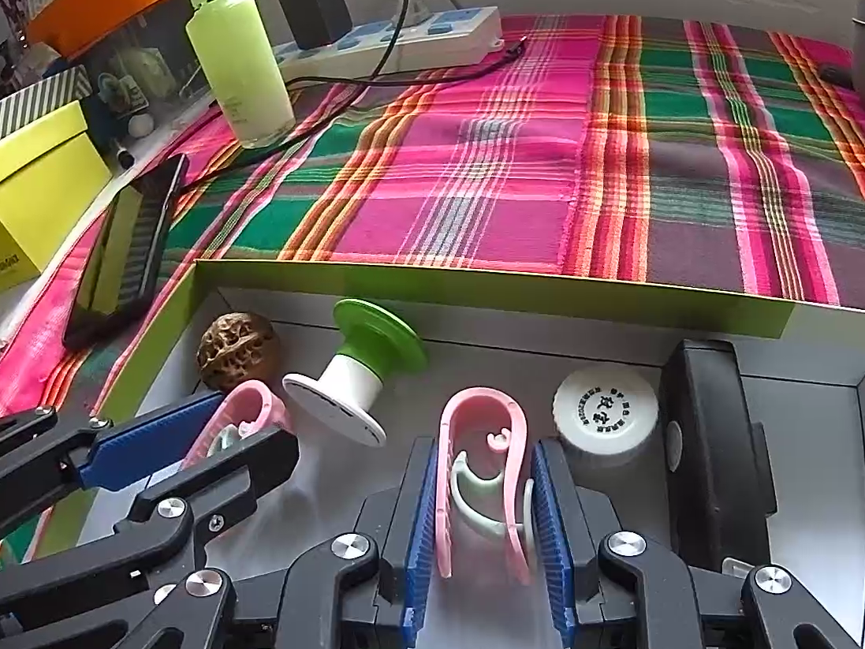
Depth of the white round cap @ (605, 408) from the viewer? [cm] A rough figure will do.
It's about 12 cm away.

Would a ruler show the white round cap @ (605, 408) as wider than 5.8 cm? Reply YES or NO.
NO

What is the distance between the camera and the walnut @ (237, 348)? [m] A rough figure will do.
It's roughly 0.15 m from the lens.

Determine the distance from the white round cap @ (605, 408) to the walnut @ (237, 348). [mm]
About 115 mm, straight-line.

